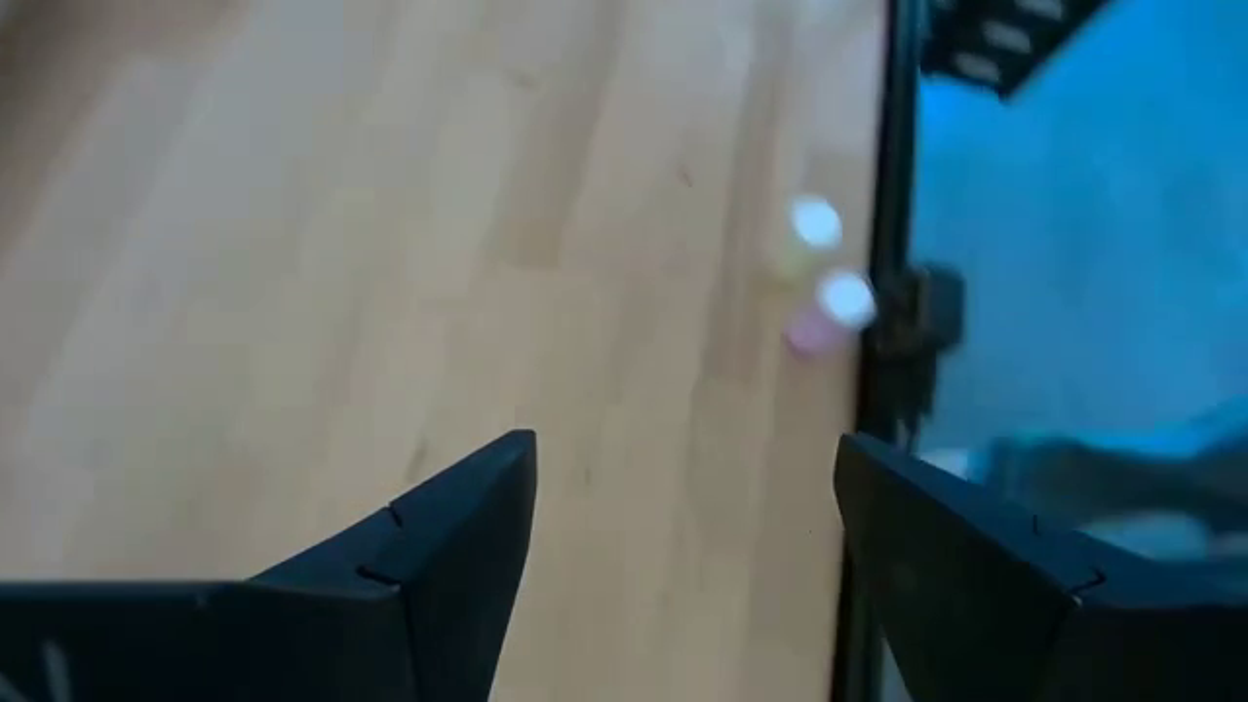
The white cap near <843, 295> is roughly 1.2 in across.
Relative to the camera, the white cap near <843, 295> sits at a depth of 12.9 in.
